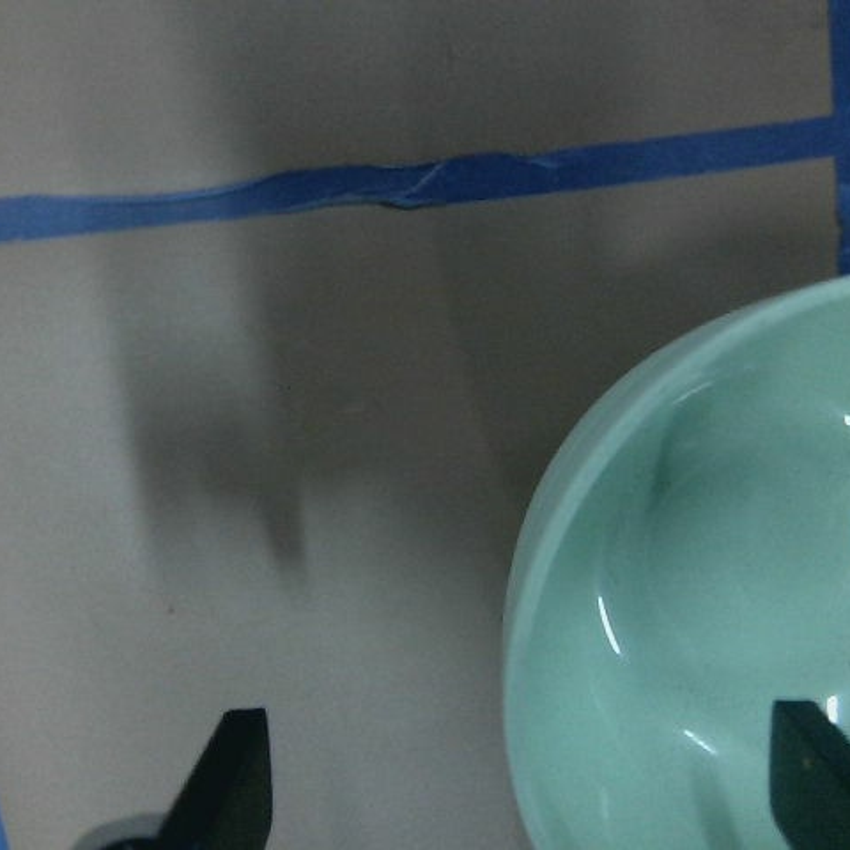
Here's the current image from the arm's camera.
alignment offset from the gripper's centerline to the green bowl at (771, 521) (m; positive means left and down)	[-0.07, -0.03]
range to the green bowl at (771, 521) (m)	0.21
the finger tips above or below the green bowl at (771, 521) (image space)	below
